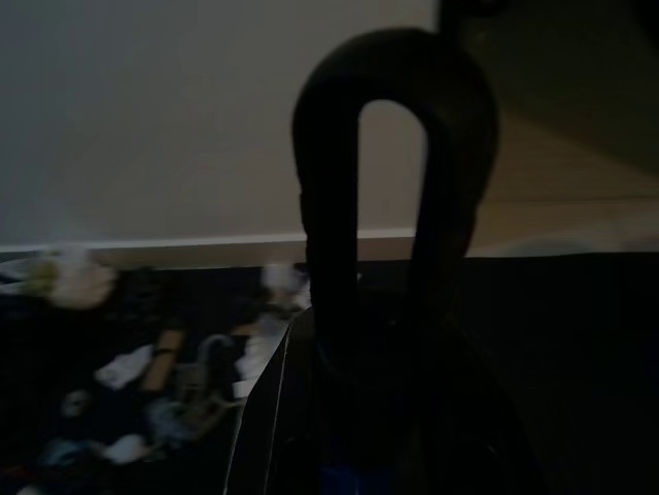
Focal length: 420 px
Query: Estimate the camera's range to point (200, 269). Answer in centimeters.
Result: 91.7 cm or so.
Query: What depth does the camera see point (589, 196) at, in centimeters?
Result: Close to 89.7 cm.
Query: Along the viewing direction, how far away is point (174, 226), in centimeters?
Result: Depth: 83.1 cm.
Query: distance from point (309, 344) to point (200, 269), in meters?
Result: I get 0.886 m.
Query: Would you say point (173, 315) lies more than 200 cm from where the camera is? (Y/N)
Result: N
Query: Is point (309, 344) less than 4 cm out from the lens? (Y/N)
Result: N
